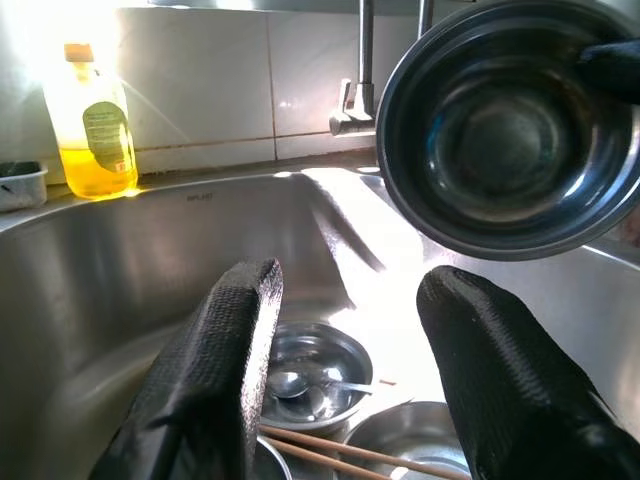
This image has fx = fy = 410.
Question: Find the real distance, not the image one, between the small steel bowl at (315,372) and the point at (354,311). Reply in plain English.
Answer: The distance is about 11.7 centimeters.

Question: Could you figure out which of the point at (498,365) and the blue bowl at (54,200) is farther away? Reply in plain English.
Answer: I don't see a blue bowl.

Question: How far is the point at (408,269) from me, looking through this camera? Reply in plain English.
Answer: It's about 48.3 centimeters away.

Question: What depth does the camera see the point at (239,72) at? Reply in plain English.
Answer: Approximately 51.7 centimeters.

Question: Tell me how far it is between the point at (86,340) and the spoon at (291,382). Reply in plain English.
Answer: Around 21.6 centimeters, point to point.

